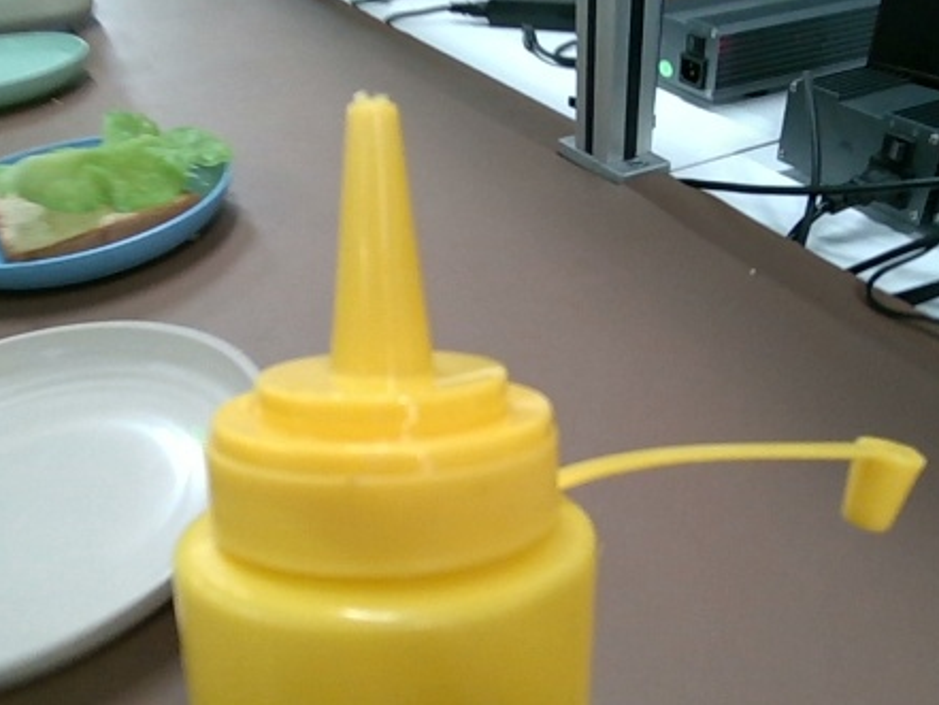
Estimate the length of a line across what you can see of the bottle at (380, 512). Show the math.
Physical span ~ 4.2 cm
Opposite edges: (207, 512), (582, 512)
Span in the image = 582 - 207 = 375 px
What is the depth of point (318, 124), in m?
0.664
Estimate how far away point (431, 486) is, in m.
0.081
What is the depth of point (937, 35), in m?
0.489
